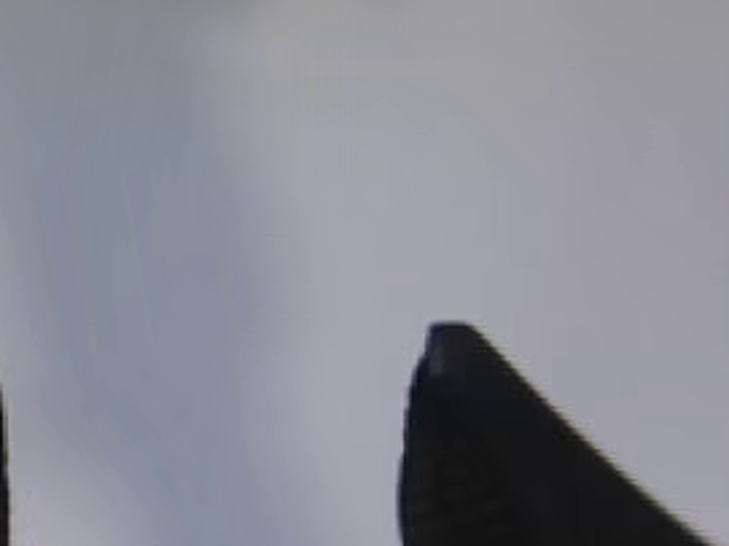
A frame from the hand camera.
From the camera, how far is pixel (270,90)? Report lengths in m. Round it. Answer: 0.39 meters
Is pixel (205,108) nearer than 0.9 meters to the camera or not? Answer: yes
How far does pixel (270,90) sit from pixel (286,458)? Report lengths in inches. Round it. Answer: 4 inches
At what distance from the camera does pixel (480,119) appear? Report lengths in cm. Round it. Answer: 41 centimeters
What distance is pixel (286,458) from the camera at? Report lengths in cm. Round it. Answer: 39 centimeters
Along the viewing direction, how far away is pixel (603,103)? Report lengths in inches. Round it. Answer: 16 inches
